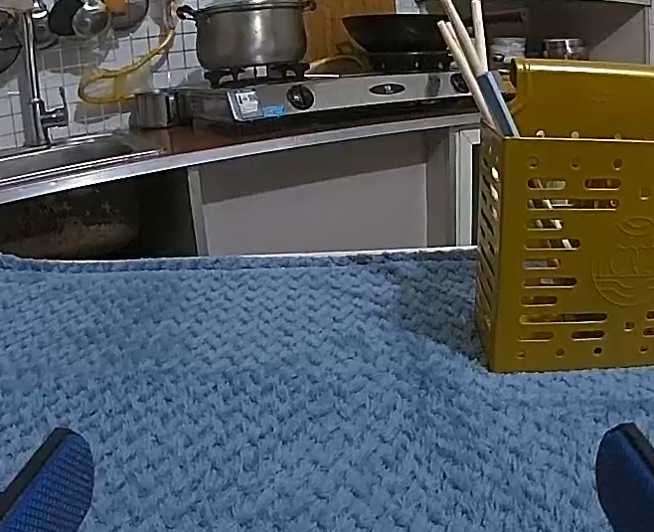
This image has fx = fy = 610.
The depth at the spot at pixel <586, 368> is 32.3cm.
From where the picture was taken, the spot at pixel <364, 60> is about 163.2cm away.
From the camera's viewpoint, the farther of the spot at pixel <132, 82> and the spot at pixel <36, 328> is the spot at pixel <132, 82>.
The spot at pixel <293, 101> sits 116.5cm from the camera.
From the look of it, the spot at pixel <333, 519> is 23.1cm from the camera.
The depth of the spot at pixel <245, 240> is 118.1cm.
